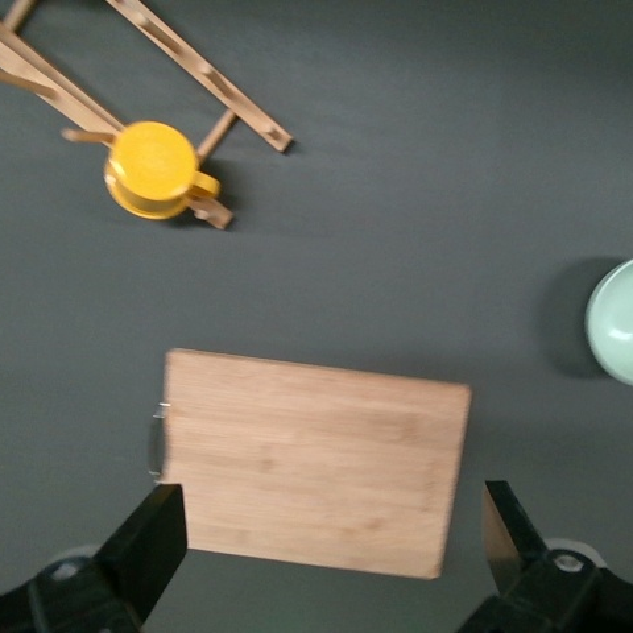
### Tell me the gap between the fingertips and the wooden cutting board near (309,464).
(1) 42.9 centimeters
(2) 24.3 centimeters
1

